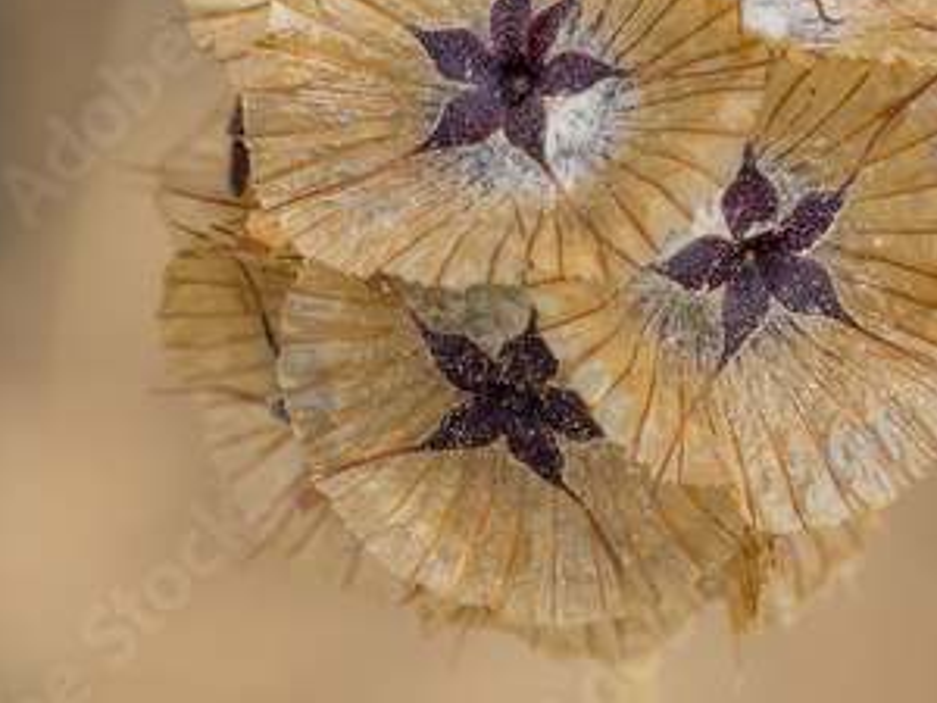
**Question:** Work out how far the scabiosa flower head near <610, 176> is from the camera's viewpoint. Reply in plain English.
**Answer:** The camera sees the scabiosa flower head near <610, 176> at a depth of 5.8 centimeters.

